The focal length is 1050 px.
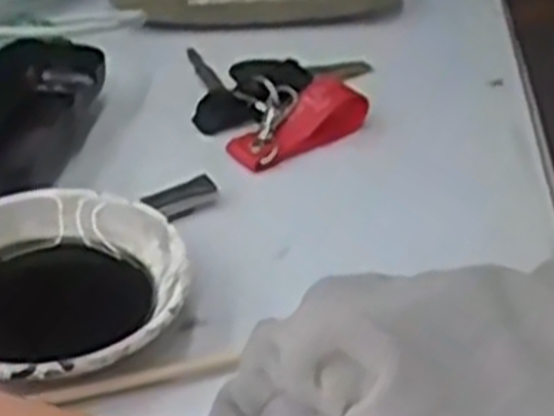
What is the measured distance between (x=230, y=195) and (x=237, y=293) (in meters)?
0.060

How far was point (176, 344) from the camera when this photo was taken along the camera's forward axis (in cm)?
37.1

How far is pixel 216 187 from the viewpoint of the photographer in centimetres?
43.4

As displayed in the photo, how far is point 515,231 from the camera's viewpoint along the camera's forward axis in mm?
441

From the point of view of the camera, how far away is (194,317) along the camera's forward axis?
378 millimetres

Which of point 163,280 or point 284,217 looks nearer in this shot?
point 163,280

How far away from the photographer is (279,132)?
460 millimetres

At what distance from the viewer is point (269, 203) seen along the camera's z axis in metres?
0.434

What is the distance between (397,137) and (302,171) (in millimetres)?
59

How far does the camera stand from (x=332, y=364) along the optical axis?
237 millimetres

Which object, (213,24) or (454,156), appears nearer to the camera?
(454,156)

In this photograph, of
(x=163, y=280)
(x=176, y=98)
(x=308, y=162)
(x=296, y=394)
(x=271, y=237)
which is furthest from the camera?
(x=176, y=98)

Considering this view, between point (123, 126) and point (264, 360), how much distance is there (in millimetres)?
252

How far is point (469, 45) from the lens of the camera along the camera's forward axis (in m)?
0.525

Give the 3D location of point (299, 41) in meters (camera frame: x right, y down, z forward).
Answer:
(0.011, -0.084, 0.538)

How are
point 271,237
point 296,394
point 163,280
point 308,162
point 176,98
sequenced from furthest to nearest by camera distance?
point 176,98 > point 308,162 > point 271,237 > point 163,280 > point 296,394

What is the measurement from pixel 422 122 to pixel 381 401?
0.286 meters

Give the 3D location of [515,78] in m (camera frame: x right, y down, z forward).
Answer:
(0.115, -0.063, 0.516)

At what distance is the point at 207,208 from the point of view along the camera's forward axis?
0.428m

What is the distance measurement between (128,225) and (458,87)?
19.7 centimetres

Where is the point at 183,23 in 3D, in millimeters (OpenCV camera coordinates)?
(-49, -96, 549)

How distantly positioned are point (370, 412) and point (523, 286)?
0.250ft

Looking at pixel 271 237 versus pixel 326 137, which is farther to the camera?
pixel 326 137
